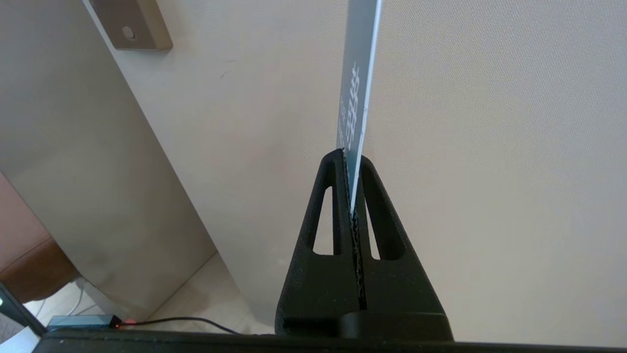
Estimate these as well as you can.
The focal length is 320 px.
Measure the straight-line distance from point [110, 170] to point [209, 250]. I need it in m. Approx. 0.474 m
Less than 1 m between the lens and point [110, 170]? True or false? True
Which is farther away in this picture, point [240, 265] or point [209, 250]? Point [209, 250]
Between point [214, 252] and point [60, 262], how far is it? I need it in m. Approx. 0.484 m
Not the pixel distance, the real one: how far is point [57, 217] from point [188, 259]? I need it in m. Approx. 0.434 m
